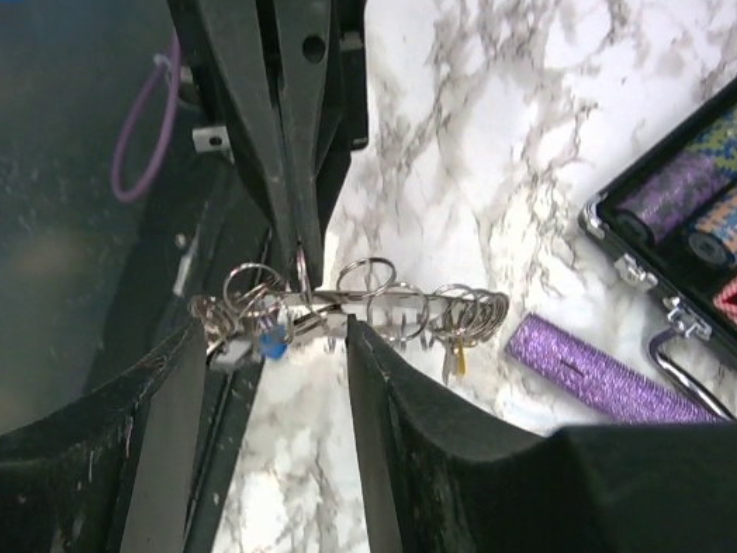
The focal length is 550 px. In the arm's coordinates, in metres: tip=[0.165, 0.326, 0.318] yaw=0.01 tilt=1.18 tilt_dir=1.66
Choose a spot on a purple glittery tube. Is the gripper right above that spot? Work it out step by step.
Purple glittery tube: at (580, 369)
Going straight down, the gripper lands at: (363, 397)
Offset right in the image ~ 0.152 m
Offset up in the image ~ 0.013 m
Image right, in the arm's axes = (cos(yaw), sin(yaw)) = (cos(0.01), sin(0.01)) = (1.000, 0.010)
Image up, in the arm's axes = (-sin(yaw), cos(yaw)) = (-0.010, 1.000)
Move = offset right * image right + offset up * image up = 0.152 * (1.000, 0.010) + 0.013 * (-0.010, 1.000) = (0.152, 0.015) m
Target = tip + move = (0.165, 0.326) + (0.152, 0.015) = (0.317, 0.341) m
Length of the move = sqrt(0.152**2 + 0.015**2) = 0.153 m
Lined up (within 0.02 m)? 0.153 >= 0.02, so no
